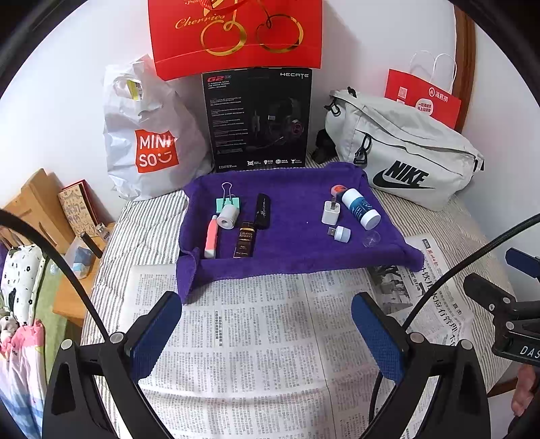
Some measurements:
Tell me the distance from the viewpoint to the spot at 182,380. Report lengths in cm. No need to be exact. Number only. 19
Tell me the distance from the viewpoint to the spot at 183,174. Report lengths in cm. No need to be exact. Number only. 39
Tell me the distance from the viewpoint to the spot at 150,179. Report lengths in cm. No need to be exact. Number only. 36
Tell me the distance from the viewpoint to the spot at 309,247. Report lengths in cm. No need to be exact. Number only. 31
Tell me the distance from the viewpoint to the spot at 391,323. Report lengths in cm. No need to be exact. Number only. 8
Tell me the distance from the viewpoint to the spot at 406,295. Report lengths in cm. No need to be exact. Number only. 25
